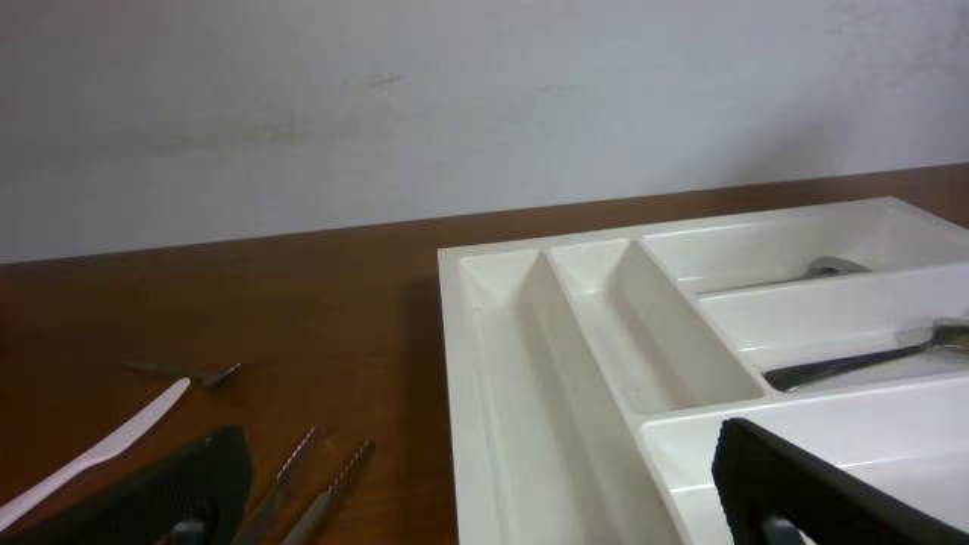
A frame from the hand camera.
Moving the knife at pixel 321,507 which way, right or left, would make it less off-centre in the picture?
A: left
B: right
B
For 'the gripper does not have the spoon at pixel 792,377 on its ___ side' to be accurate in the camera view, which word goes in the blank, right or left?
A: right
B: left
B
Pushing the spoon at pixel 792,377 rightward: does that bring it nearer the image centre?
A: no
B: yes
A
